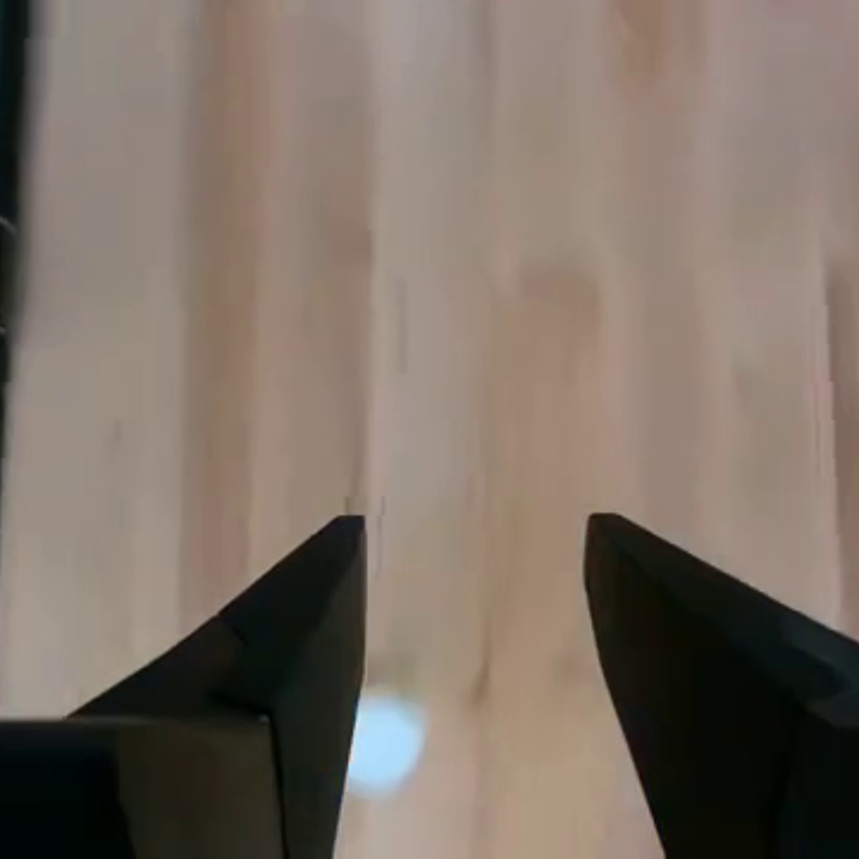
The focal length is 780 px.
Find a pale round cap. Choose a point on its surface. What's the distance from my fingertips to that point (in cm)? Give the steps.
Where the fingertips would meet: at (494, 554), depth ≈ 10.9 cm
Pale round cap: at (385, 740), depth ≈ 28.4 cm
Forward = object depth - fingertip depth = 28.4 - 10.9 = 17.5 cm
Right of the fingertips ≈ -2.3 cm
Down from the fingertips ≈ 9.9 cm
Distance = √(forward² + right² + down²) = √(17.5² + (-2.3)² + 9.9²) = 20.2 cm
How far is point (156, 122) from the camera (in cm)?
31.3
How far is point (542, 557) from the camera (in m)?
0.290
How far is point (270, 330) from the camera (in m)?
0.302
